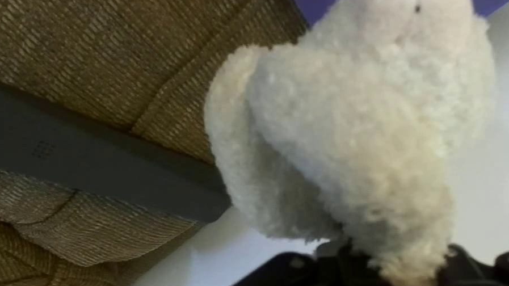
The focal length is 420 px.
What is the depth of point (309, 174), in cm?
11.5
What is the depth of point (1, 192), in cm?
25.8
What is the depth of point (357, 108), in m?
0.107
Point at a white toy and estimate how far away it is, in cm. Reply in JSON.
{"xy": [343, 112], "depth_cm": 10.7}
